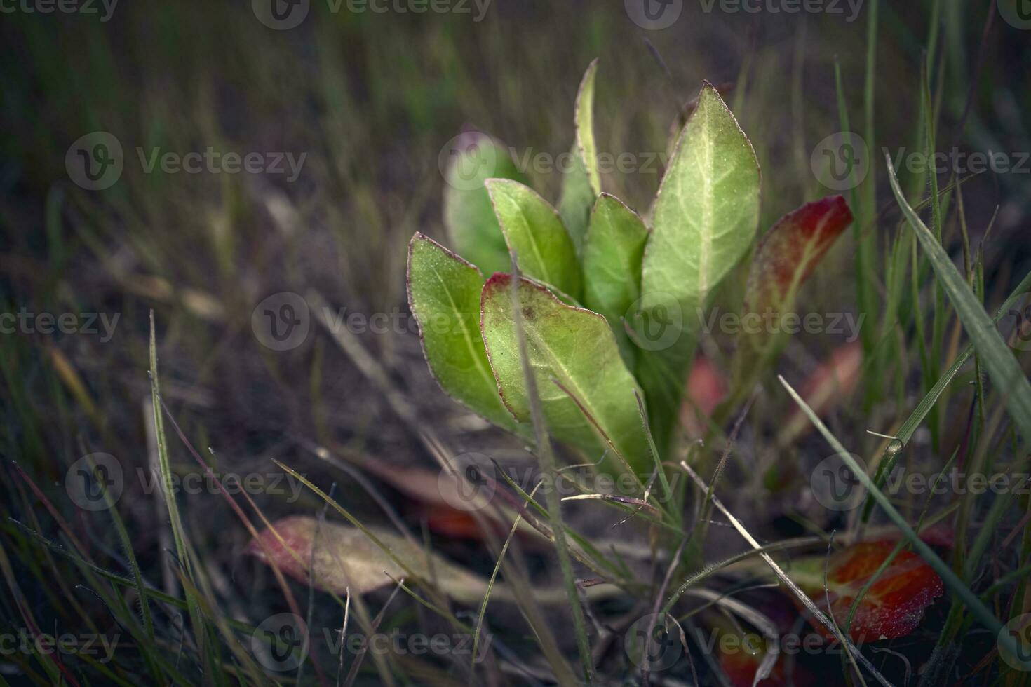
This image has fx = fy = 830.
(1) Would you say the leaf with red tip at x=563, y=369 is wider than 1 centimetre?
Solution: Yes.
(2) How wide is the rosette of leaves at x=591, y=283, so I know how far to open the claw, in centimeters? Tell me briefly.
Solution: 10.8 centimetres wide.
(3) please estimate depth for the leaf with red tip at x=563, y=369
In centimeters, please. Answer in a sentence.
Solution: The camera is 19.1 centimetres from the leaf with red tip at x=563, y=369.
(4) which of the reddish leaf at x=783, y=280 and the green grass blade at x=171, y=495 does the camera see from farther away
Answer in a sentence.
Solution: The farther one is the reddish leaf.
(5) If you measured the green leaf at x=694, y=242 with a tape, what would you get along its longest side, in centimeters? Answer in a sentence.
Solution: I'd say 8.6 centimetres.
